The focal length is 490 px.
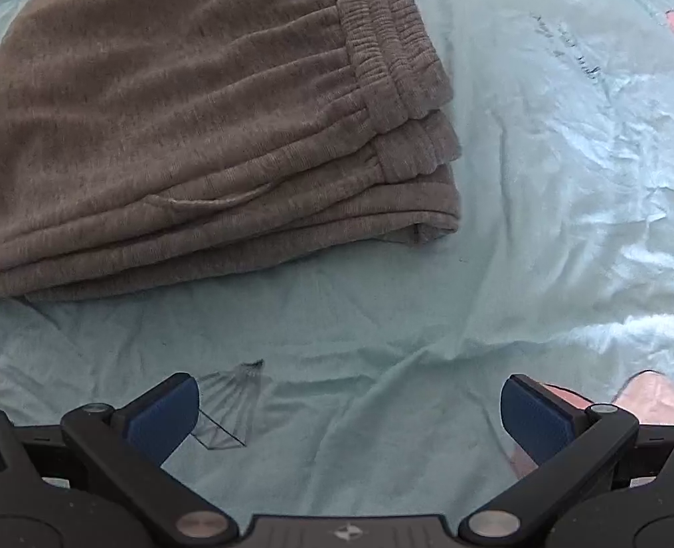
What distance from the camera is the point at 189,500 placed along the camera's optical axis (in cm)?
6.4

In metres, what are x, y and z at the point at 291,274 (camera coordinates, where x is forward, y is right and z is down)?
(0.309, -0.028, 0.000)

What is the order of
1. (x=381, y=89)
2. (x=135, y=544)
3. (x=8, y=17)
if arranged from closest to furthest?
1. (x=135, y=544)
2. (x=381, y=89)
3. (x=8, y=17)

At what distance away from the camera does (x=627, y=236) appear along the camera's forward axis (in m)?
0.321

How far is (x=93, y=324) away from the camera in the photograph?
0.294 meters

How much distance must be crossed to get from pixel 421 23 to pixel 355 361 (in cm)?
21.3

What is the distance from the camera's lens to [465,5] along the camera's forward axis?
41.7 cm

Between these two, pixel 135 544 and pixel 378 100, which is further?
pixel 378 100

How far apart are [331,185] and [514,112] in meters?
0.174

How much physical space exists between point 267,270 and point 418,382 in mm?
116

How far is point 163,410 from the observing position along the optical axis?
0.112 metres

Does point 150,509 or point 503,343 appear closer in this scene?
point 150,509

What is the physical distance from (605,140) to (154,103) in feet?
1.158

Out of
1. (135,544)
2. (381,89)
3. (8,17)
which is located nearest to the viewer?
(135,544)

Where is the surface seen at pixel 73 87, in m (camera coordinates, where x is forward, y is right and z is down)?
(0.304, -0.192, -0.135)

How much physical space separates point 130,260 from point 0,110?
0.522ft

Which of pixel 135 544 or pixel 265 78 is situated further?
pixel 265 78

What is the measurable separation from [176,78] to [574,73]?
0.333 m

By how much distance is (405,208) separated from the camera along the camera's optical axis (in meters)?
0.290

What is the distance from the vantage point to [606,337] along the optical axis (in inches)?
11.42

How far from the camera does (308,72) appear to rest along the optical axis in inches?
11.70

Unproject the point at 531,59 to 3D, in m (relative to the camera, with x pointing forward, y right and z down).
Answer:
(0.379, 0.170, -0.187)

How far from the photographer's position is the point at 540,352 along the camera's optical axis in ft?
0.935
